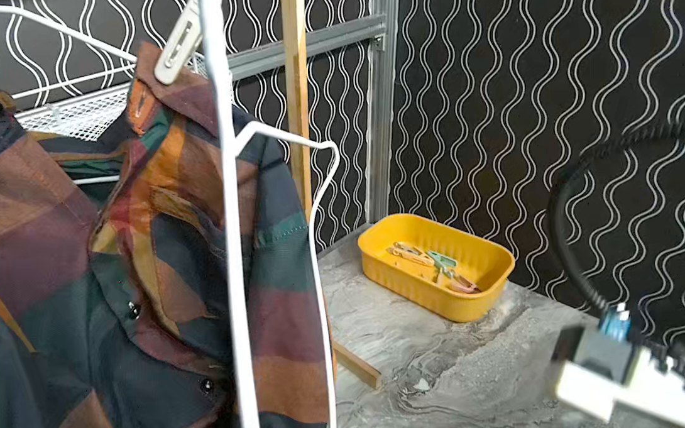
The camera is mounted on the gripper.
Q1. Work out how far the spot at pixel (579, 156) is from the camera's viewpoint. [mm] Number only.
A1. 733

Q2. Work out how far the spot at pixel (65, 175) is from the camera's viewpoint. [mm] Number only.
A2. 260

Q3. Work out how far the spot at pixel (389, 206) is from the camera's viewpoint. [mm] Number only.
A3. 1030

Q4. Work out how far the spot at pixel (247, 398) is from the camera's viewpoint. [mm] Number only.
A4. 84

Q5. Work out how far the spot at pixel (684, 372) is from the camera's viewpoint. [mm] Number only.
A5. 276

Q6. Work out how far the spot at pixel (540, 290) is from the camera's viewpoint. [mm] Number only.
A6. 859

